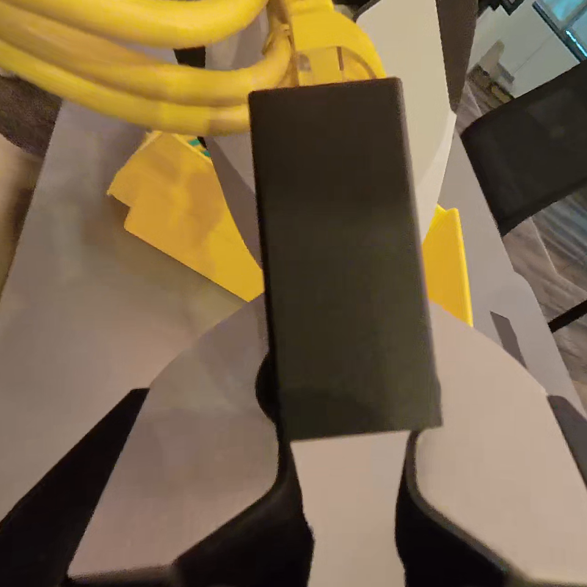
Q: How far from the camera would you say the switch @ (344, 253) is? Tell me briefly.
A: I'd estimate 7.6 cm.
Q: How far from the camera would you say the grey table @ (27, 324) is? Tell me briefly.
A: I'd estimate 31.2 cm.
Q: How far from the camera would you say the spot at (21, 451) is? Tell me briefly.
A: I'd estimate 26.9 cm.
Q: How far from the camera would you say the spot at (8, 396) is? Tell me briefly.
A: I'd estimate 28.2 cm.
Q: How far from the camera would you say the spot at (173, 36) is? Tell me briefly.
A: I'd estimate 9.0 cm.
Q: How far from the camera would you say the spot at (194, 215) is? Tell me briefly.
A: I'd estimate 37.0 cm.
Q: Along the viewing direction, how far away is the spot at (383, 342)? Tell me briefly.
A: 7.3 cm.
